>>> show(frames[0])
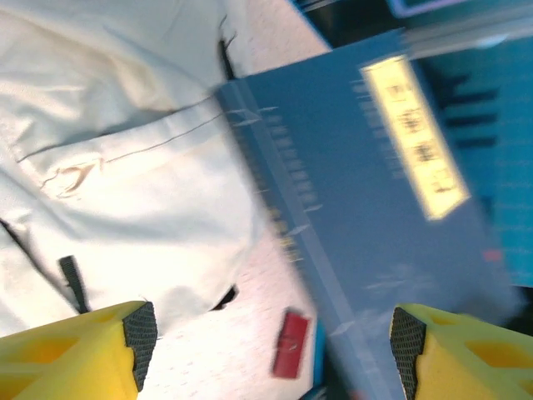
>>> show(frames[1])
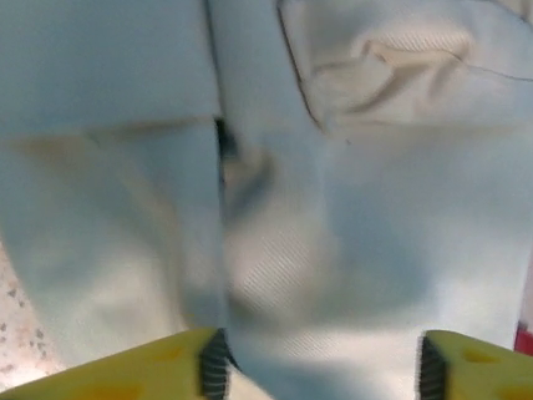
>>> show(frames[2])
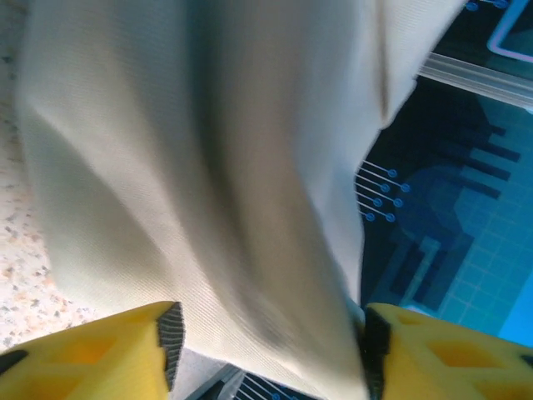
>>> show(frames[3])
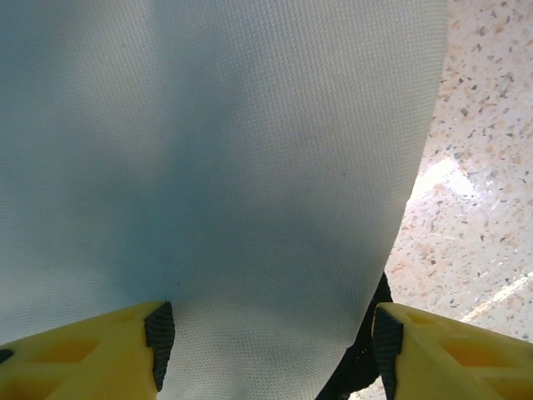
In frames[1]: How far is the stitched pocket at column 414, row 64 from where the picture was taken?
0.13 m
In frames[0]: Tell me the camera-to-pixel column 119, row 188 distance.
0.26 m
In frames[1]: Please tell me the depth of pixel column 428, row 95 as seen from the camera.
0.14 m
